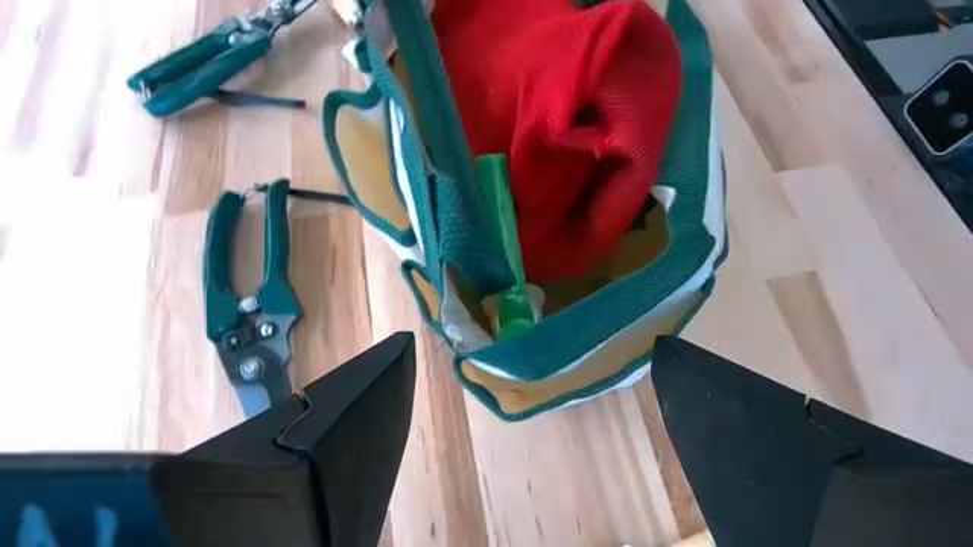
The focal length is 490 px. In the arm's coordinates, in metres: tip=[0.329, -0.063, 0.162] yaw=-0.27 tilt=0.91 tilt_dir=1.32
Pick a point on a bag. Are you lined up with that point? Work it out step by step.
Bag: pixel (579, 356)
Where the gripper would land if it went straight down: (520, 485)
Error right in the picture: about 0.015 m
Error up in the picture: about 0.013 m
Picture right, in the arm's axes = (cos(yaw), sin(yaw)) = (cos(-0.27), sin(-0.27)) = (0.964, -0.267)
Picture up, in the arm's axes = (-sin(yaw), cos(yaw)) = (0.267, 0.964)
Move = error right * picture right + error up * picture up = 0.015 * (0.964, -0.267) + 0.013 * (0.267, 0.964) = (0.018, 0.009) m
Goal = tip + move = (0.329, -0.063) + (0.018, 0.009) = (0.347, -0.054) m
Length of the move = sqrt(0.018^2 + 0.009^2) = 0.02012 m
Lined up (within 0.02 m)? 0.02012 >= 0.02, so no
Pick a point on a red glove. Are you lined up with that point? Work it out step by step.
Red glove: pixel (566, 73)
Where the gripper would land if it went straight down: (520, 485)
Error right in the picture: about 0.013 m
Error up in the picture: about 0.085 m
Picture right, in the arm's axes = (cos(yaw), sin(yaw)) = (cos(-0.27), sin(-0.27)) = (0.964, -0.267)
Picture up, in the arm's axes = (-sin(yaw), cos(yaw)) = (0.267, 0.964)
Move = error right * picture right + error up * picture up = 0.013 * (0.964, -0.267) + 0.085 * (0.267, 0.964) = (0.035, 0.078) m
Goal = tip + move = (0.329, -0.063) + (0.035, 0.078) = (0.364, 0.015) m
Length of the move = sqrt(0.035^2 + 0.078^2) = 0.085 m
Lined up (within 0.02 m)? 0.085 >= 0.02, so no
